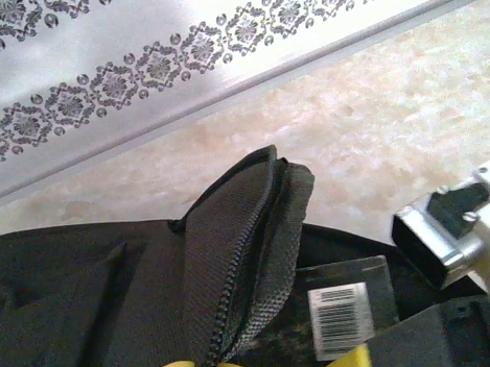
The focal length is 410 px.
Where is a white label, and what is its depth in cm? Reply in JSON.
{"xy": [342, 323], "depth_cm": 21.2}
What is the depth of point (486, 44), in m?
0.52
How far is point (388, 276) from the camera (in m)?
0.21
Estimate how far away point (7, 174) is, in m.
0.56
